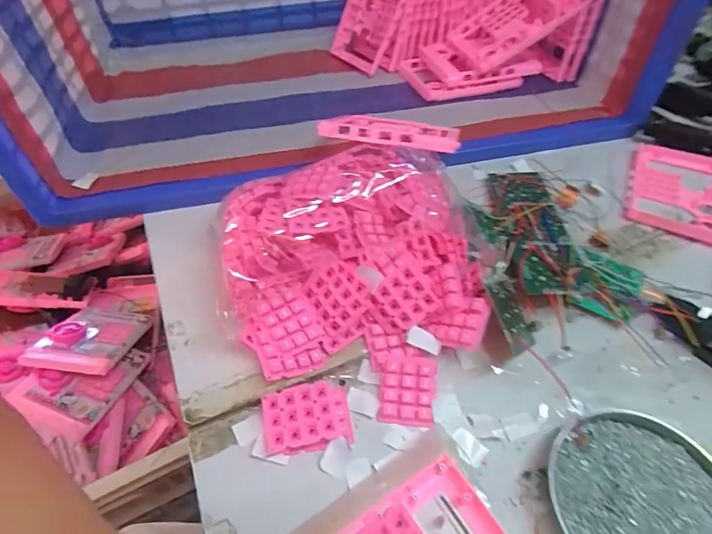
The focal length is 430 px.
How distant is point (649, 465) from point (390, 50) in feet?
2.163

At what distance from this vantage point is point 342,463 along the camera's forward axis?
34.5 cm

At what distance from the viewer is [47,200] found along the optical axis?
1.619 ft

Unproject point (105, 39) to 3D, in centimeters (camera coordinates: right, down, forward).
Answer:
(-42.5, -38.5, 72.2)

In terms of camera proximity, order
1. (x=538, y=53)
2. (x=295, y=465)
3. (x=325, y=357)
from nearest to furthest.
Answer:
(x=295, y=465)
(x=325, y=357)
(x=538, y=53)

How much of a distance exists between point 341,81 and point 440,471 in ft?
2.039

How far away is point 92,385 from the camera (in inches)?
26.01

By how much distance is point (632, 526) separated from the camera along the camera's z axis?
31.2 centimetres

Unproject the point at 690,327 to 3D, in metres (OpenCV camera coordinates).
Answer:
(0.322, 0.058, 0.411)

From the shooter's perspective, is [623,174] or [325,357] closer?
[325,357]

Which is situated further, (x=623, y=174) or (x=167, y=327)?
(x=623, y=174)

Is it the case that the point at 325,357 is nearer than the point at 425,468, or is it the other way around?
the point at 425,468

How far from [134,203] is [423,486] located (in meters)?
0.455

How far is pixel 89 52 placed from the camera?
0.686 m

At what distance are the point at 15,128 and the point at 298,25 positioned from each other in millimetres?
514

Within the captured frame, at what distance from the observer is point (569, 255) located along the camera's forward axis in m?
0.448

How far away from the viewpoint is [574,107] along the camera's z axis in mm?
665

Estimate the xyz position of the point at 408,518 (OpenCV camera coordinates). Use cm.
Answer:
(3.6, 17.0, 28.8)

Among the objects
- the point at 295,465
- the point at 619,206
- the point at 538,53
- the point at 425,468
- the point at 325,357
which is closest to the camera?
the point at 425,468

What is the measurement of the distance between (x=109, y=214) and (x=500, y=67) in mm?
602

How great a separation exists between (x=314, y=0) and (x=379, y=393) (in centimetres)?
71.3

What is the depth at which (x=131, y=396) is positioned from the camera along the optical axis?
686 millimetres

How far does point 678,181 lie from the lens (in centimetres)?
56.1
